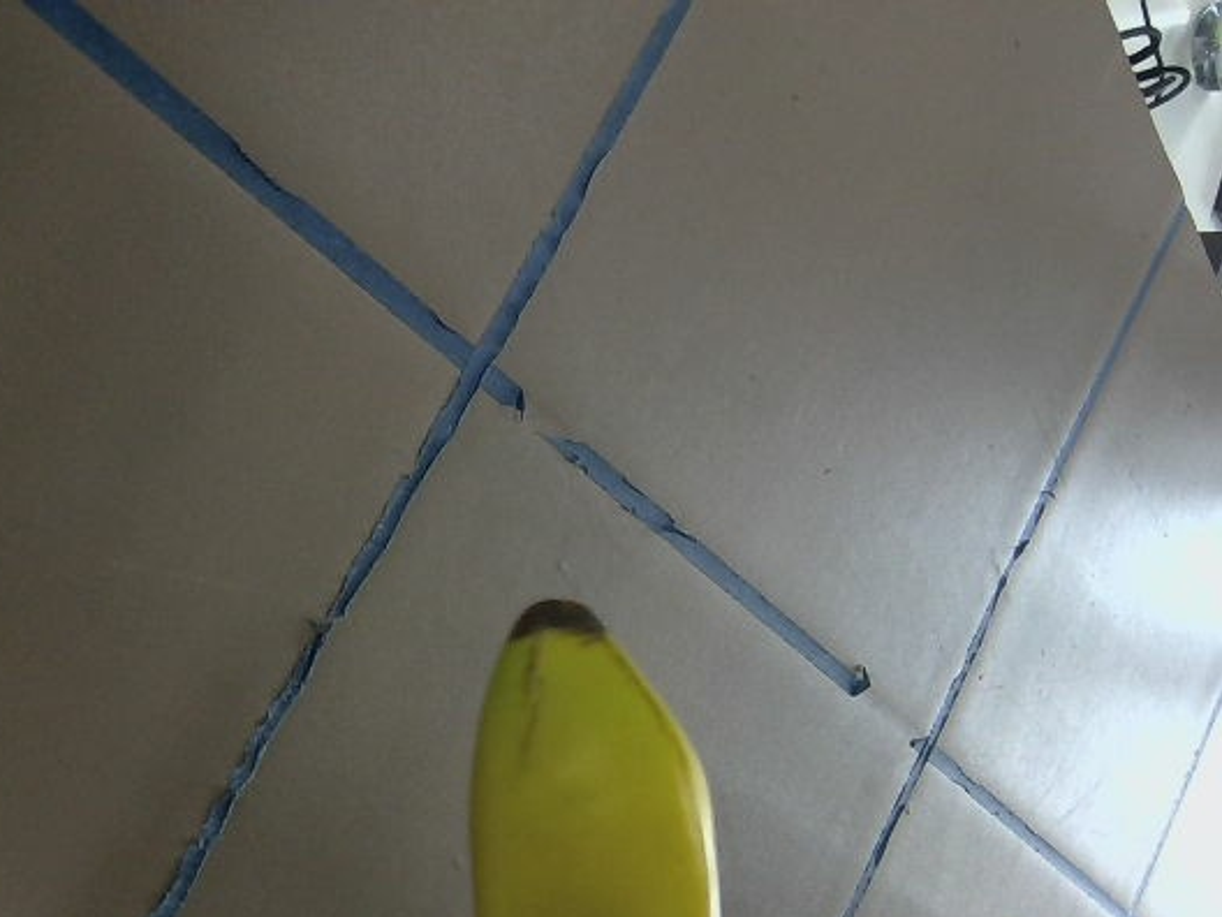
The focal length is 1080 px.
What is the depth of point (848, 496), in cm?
53.6
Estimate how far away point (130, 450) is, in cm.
31.9
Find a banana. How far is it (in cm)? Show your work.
Pixel: (591, 804)
Opposite edges: (475, 865), (713, 852)
Apparent size = √((713 - 475)² + (865 - 852)²) = 238 px
True size ≈ 3.0 cm
Distance = focal length × true size / apparent size = 1080 × 3.0 / 238 = 13.6 cm
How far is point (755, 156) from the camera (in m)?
0.45
